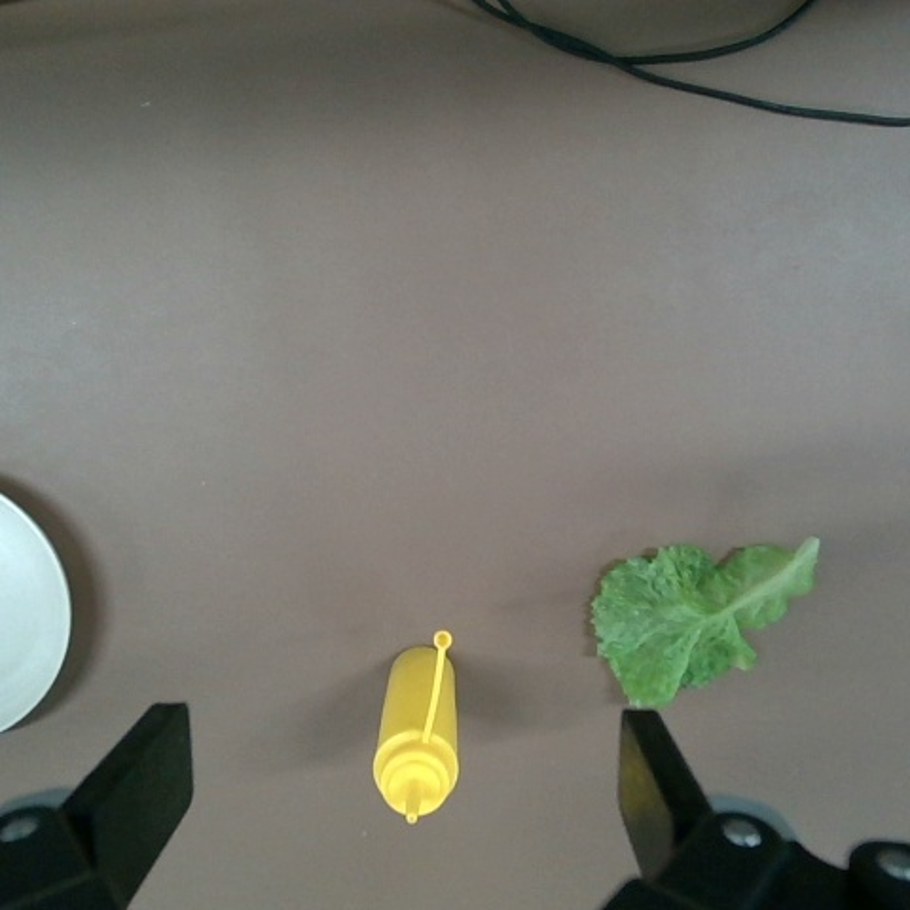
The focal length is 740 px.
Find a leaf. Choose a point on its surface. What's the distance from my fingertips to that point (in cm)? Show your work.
Where the fingertips would meet: pixel (411, 725), depth: about 16.4 cm
Leaf: pixel (692, 615), depth: about 53.0 cm
Forward = object depth - fingertip depth = 53.0 - 16.4 = 36.6 cm
Right of the fingertips: about 17.9 cm
Down from the fingertips: about 5.4 cm
Total distance = sqrt(forward^2 + right^2 + down^2) = sqrt(36.6^2 + 17.9^2 + 5.4^2) = 41.1 cm
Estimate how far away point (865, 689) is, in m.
0.564
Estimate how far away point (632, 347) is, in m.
0.531
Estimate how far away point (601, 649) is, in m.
0.543
